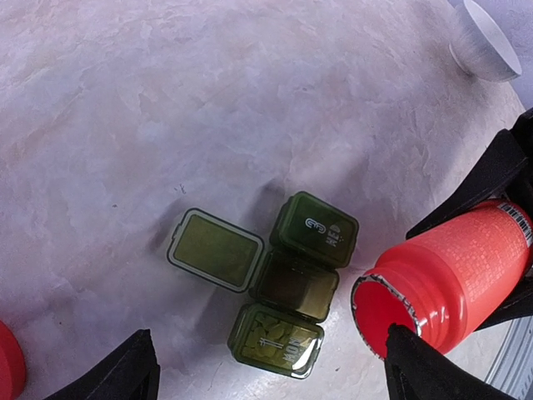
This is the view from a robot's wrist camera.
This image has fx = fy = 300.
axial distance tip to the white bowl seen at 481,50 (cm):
22
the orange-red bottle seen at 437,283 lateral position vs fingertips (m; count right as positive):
0.06
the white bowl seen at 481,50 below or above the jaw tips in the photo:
above
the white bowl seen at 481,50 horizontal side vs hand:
right
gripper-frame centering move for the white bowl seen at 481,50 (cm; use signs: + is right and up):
24, 13
